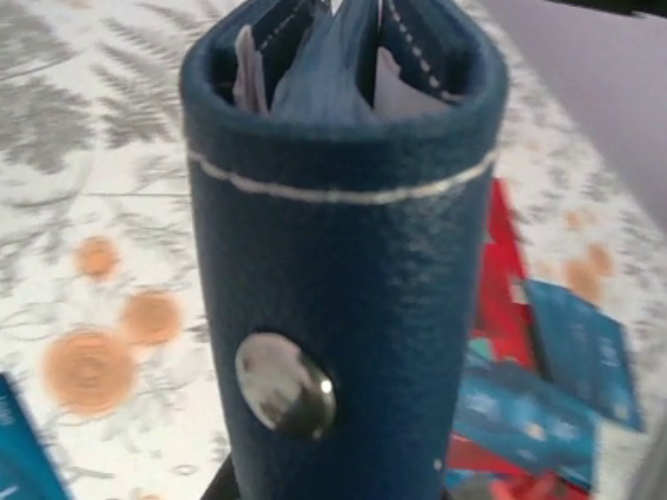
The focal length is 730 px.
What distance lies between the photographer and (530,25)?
70.9cm

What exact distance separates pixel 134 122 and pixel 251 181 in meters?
0.370

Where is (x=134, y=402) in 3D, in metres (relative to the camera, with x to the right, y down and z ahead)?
(-0.090, 0.068, 0.329)

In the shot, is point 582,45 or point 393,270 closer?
point 393,270

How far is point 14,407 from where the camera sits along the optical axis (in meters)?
0.299

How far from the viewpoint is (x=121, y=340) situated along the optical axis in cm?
33.7

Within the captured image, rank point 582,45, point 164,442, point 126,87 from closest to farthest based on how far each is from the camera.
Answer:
point 164,442 → point 126,87 → point 582,45

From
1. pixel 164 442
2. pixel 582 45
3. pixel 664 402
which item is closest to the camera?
pixel 164 442

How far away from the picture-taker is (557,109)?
0.660 m

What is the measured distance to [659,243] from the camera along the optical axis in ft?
2.155

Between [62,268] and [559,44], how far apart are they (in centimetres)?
55.5

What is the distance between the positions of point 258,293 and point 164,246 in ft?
1.093

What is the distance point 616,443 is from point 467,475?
14.9 centimetres

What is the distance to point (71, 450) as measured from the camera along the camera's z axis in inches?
12.01

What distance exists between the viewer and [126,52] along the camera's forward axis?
41.0 centimetres

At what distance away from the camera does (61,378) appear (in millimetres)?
314

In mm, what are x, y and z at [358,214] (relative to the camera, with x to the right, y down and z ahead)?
(1, -2, 43)

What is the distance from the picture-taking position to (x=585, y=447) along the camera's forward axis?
471mm

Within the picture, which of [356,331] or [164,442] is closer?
[356,331]

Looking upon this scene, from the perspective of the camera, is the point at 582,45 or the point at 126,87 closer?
the point at 126,87

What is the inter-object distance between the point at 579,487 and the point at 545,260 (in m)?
0.166

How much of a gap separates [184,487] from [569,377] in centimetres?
28.5

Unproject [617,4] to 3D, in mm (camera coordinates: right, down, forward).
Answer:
(70, -61, 176)
